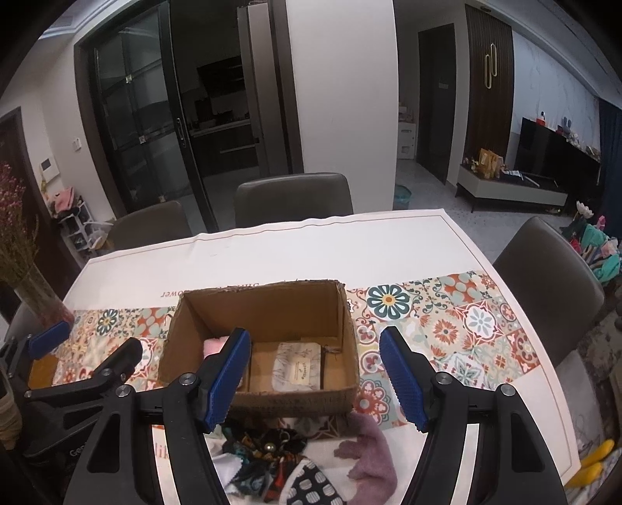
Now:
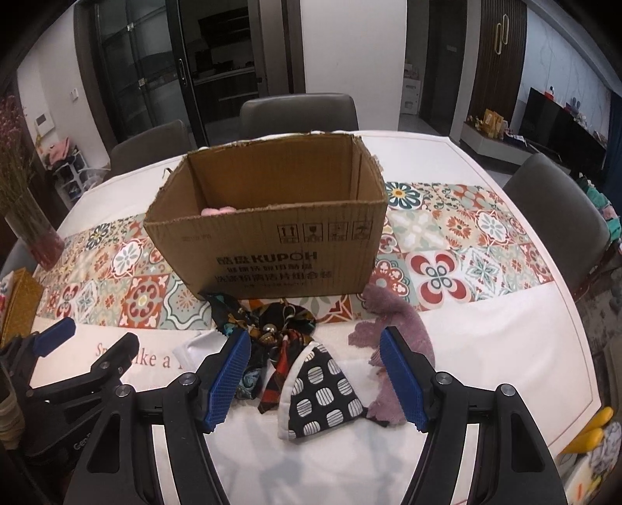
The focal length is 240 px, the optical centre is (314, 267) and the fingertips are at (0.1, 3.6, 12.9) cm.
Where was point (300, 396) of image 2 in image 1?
[294, 498]
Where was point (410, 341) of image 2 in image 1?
[377, 467]
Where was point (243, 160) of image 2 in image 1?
[237, 300]
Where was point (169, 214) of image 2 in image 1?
[176, 360]
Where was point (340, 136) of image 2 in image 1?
[324, 282]
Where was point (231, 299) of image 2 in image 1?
[238, 429]
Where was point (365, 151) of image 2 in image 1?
[347, 299]
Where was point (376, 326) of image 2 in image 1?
[356, 446]
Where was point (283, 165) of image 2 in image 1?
[274, 305]
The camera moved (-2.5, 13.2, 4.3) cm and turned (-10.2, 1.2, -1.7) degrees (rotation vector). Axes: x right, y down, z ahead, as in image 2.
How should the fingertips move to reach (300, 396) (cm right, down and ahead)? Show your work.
Same point in image 1: (294, 498)
Lens distortion: too large to triangulate
Estimated depth ≈ 20.0 cm
Right of the camera ≈ -1.3 cm
Down from the camera ≈ 11.9 cm
Offset = (right, down, depth) - fingertips = (-1.3, 11.9, 20.0) - (0.1, 3.6, 12.9) = (-1.4, 8.3, 7.1) cm
Between the fingers? no
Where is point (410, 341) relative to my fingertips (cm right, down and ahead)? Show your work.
Same point in image 1: (377, 467)
Lens distortion: too large to triangulate
Estimated depth ≈ 20.5 cm
Right of the camera ≈ 9.0 cm
Down from the camera ≈ 6.9 cm
Offset = (right, down, depth) - fingertips = (9.0, 6.9, 20.5) - (0.1, 3.6, 12.9) = (8.9, 3.3, 7.6) cm
Between the fingers? no
